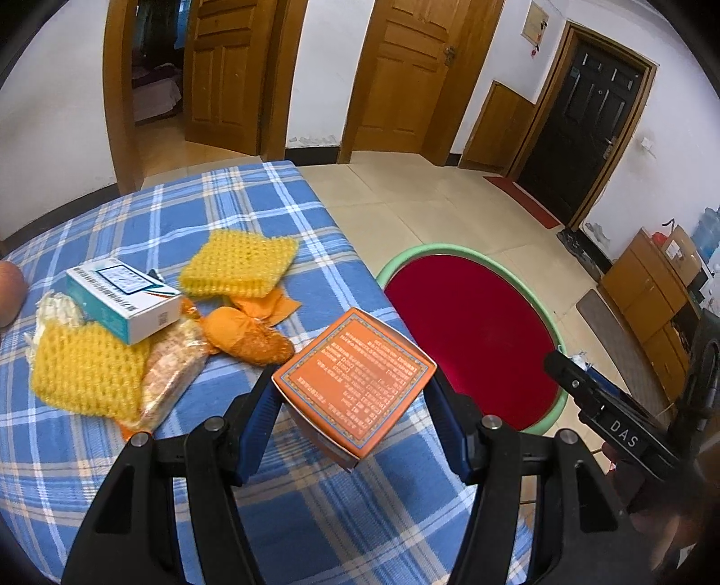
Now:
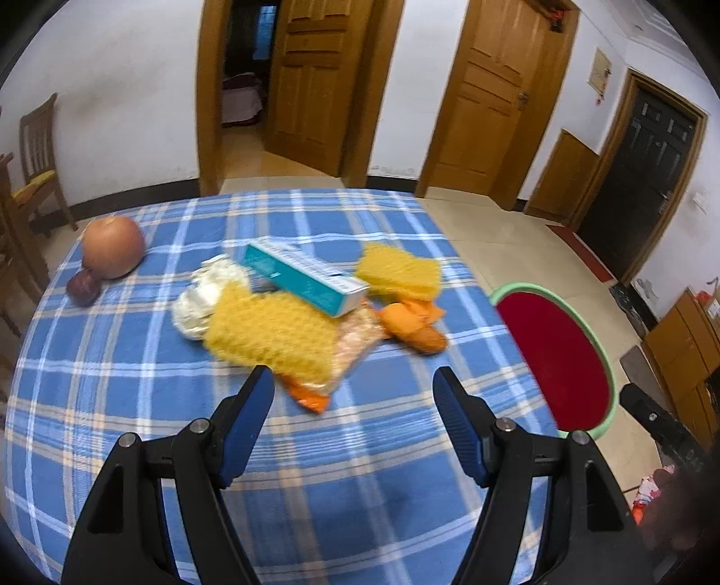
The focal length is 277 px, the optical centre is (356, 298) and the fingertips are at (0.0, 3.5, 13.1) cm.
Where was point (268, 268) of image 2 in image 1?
[80, 298]
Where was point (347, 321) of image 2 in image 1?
[164, 340]
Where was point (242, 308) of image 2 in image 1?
[56, 351]
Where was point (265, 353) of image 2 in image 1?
[70, 398]
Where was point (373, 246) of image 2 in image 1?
[218, 235]
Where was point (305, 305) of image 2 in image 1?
[109, 335]
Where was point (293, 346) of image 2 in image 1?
[91, 388]
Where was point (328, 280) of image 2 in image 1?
[120, 302]
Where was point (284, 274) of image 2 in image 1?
[89, 303]
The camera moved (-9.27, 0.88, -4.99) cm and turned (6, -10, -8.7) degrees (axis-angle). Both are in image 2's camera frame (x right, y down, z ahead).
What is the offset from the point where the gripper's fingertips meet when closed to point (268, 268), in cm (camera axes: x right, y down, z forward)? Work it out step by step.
Match in image 1: (80, 298)
Lens distortion: too large to triangulate
Depth by eye ≈ 18.9 cm
Right of the camera ≈ -6.3 cm
Down from the camera ≈ -2.1 cm
From the fingertips = (right, down, depth) - fingertips = (-6.3, -2.1, 18.9) - (0.0, 3.5, 13.1) = (-6.3, -5.6, 5.8) cm
Between the fingers? no
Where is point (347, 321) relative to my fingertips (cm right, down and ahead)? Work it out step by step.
Match in image 1: (164, 340)
Lens distortion: too large to triangulate
Depth by eye ≈ 21.0 cm
Right of the camera = (x - centre x) · depth / focal length = (347 - 356) · 21.0 / 277 = -0.7 cm
Down from the camera = (y - centre y) · depth / focal length = (321 - 298) · 21.0 / 277 = 1.7 cm
From the fingertips = (right, down, depth) - fingertips = (-0.7, 1.7, 21.0) - (0.0, 3.5, 13.1) = (-0.7, -1.8, 7.9) cm
Between the fingers? no
